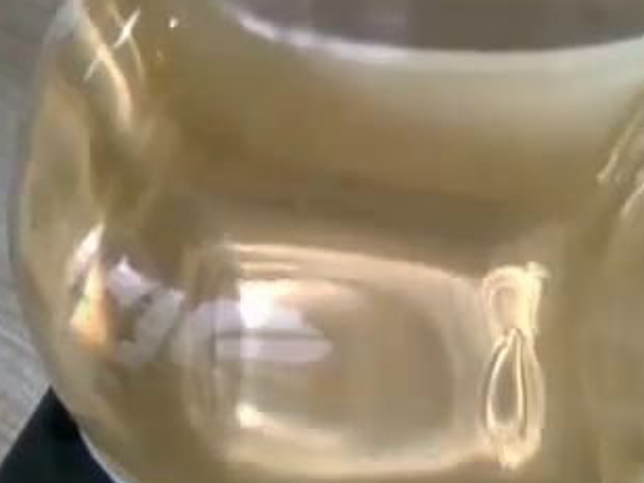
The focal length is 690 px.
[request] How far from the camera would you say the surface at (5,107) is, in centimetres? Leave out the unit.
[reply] 26.5
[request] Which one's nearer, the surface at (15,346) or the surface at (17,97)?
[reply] surface at (15,346)
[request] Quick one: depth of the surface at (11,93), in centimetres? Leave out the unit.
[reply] 26.9
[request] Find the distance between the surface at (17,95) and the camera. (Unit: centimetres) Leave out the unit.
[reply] 26.8
